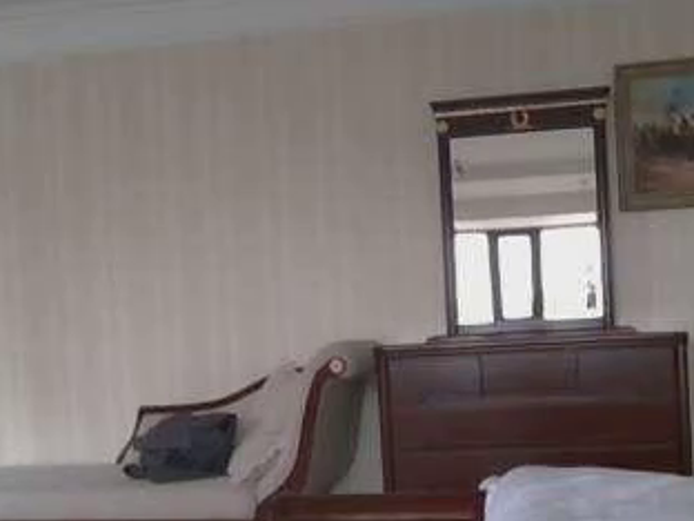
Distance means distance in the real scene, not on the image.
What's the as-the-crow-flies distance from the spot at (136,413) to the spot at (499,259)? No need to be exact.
~1.77m
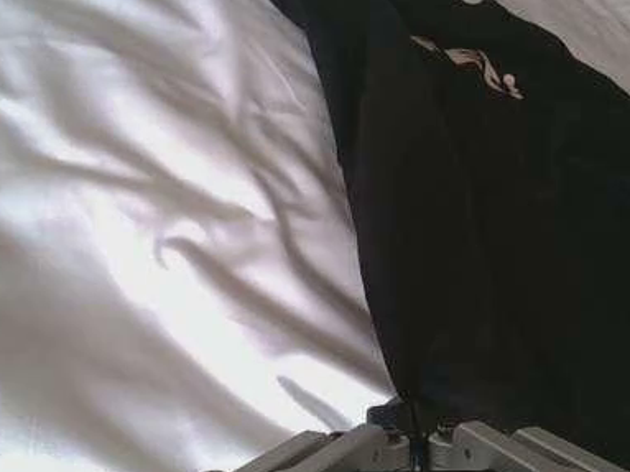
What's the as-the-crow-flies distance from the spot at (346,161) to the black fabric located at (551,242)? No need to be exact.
~0.17m
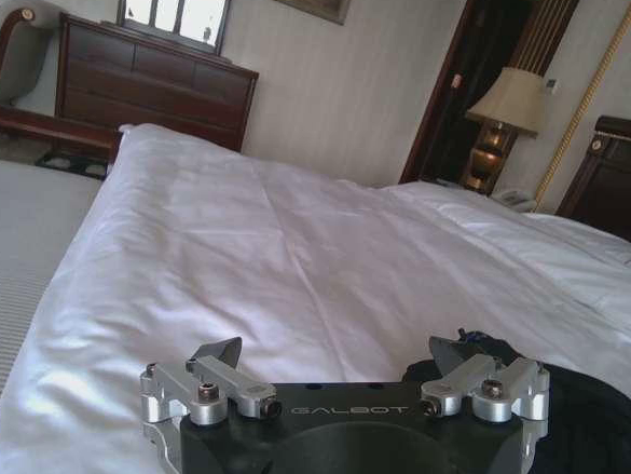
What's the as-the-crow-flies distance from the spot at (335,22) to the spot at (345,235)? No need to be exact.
~2.83m
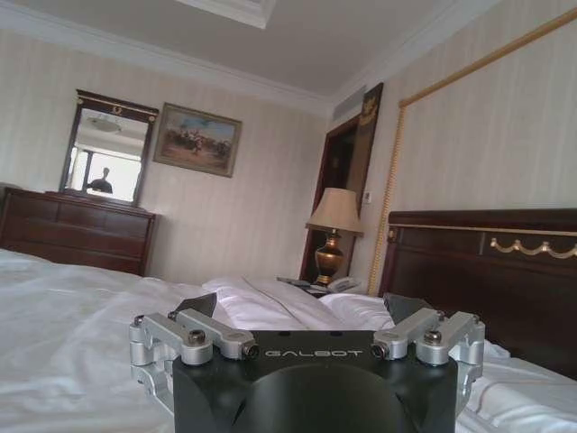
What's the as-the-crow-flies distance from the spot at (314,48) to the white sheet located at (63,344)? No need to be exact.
~2.89m
